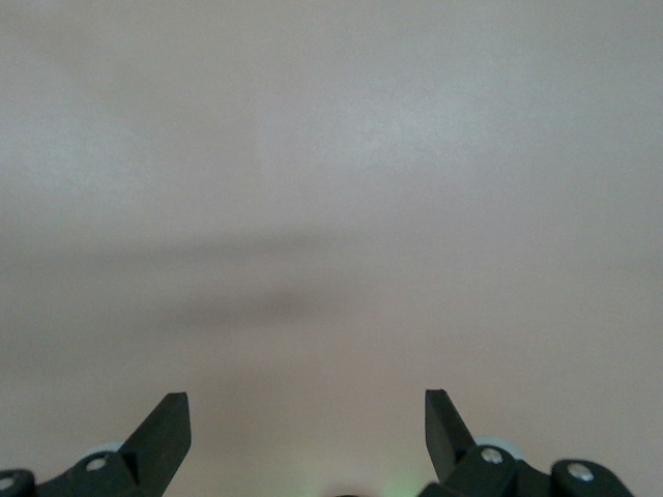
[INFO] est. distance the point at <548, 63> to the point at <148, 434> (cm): 64.8
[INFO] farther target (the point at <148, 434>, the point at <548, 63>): point at <548, 63>
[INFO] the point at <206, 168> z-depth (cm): 59.3
